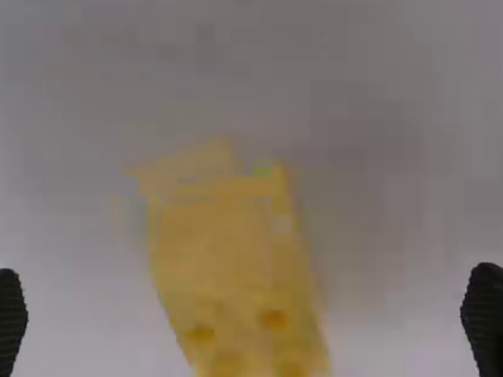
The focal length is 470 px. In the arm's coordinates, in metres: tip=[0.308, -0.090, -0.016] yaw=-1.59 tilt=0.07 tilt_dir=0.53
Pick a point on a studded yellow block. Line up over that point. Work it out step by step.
Studded yellow block: at (227, 253)
Spot straight below the gripper: (248, 250)
Offset right in the picture ~ -0.005 m
Offset up in the picture ~ -0.001 m
Picture right, in the arm's axes = (cos(yaw), sin(yaw)) = (cos(-1.59), sin(-1.59)) = (-0.019, -1.000)
Picture up, in the arm's axes = (-sin(yaw), cos(yaw)) = (1.000, -0.019)
Move = offset right * picture right + offset up * picture up = -0.005 * (-0.019, -1.000) + (-0.001) * (1.000, -0.019) = (-0.001, 0.005) m
Goal = tip + move = (0.308, -0.090) + (-0.001, 0.005) = (0.307, -0.085) m
Length of the move = sqrt((-0.001)**2 + 0.005**2) = 0.005 m
Lined up already (within 0.02 m)? 0.005 < 0.02, so yes
